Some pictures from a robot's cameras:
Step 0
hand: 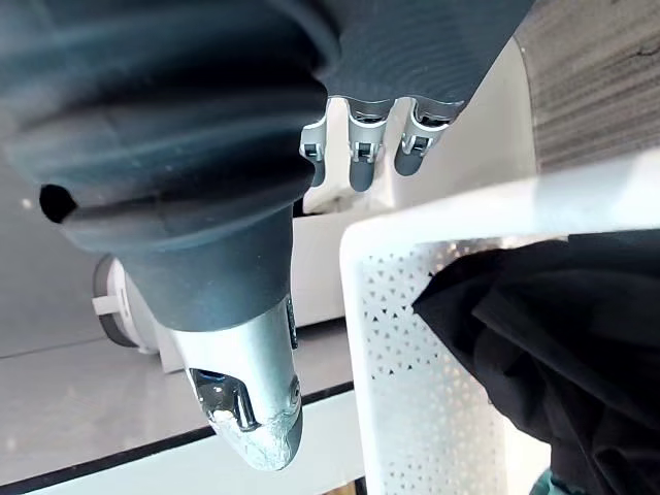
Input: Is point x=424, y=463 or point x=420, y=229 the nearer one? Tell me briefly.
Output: Checking point x=424, y=463 against point x=420, y=229, the one with less depth is point x=420, y=229.
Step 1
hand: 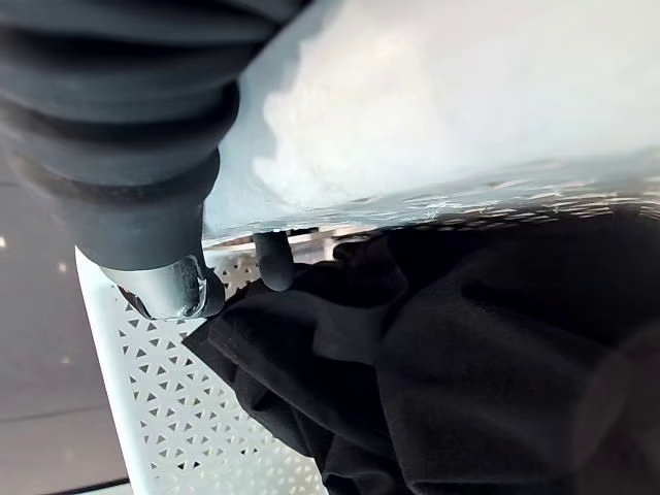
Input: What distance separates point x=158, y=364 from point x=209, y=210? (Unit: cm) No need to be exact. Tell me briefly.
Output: A straight line from point x=158, y=364 to point x=209, y=210 would be 16 cm long.
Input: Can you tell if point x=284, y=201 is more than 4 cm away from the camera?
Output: Yes.
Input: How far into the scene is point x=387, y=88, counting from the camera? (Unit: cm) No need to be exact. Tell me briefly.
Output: The range from the camera to point x=387, y=88 is 5 cm.
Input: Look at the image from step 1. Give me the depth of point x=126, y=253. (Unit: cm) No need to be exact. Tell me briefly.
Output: The depth of point x=126, y=253 is 8 cm.
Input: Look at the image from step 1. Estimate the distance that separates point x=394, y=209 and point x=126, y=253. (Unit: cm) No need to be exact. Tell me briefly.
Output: distance from point x=394, y=209 to point x=126, y=253 is roughly 7 cm
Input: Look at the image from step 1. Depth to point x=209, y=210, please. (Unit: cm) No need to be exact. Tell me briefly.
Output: Relative to the camera, point x=209, y=210 sits at a depth of 8 cm.
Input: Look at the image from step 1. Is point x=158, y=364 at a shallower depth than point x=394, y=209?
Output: No.
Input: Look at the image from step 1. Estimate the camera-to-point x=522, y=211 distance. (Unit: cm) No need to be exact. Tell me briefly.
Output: Point x=522, y=211 appears at a camera distance of 9 cm.
